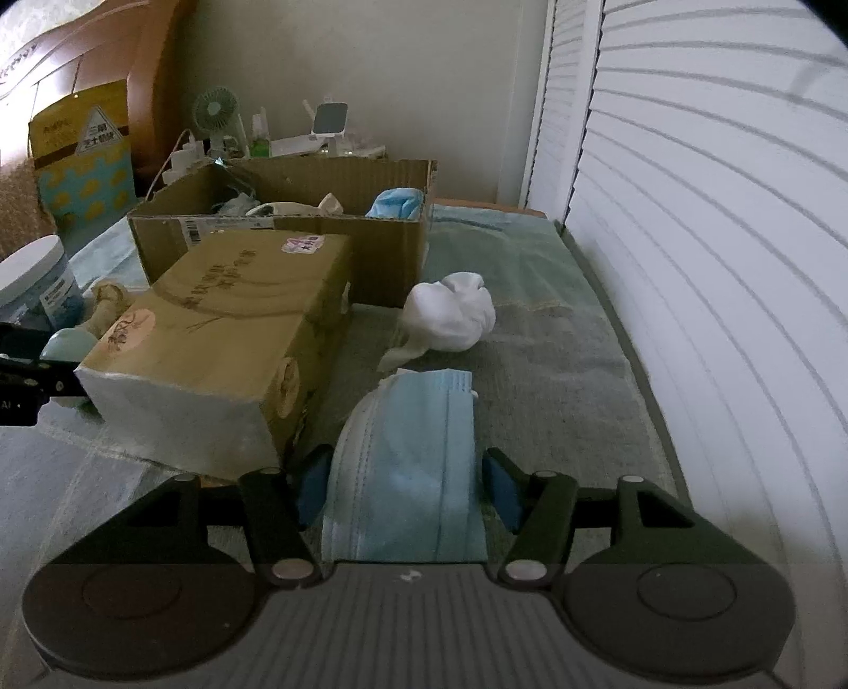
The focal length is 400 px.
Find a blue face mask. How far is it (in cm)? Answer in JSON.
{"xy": [404, 475], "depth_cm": 12.1}
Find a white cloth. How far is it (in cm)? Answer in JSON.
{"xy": [449, 314], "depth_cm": 19.2}
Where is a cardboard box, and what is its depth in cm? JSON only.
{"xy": [210, 376], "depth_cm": 12.4}
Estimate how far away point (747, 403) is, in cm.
13.4
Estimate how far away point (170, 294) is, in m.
0.157
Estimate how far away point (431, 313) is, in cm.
19.2
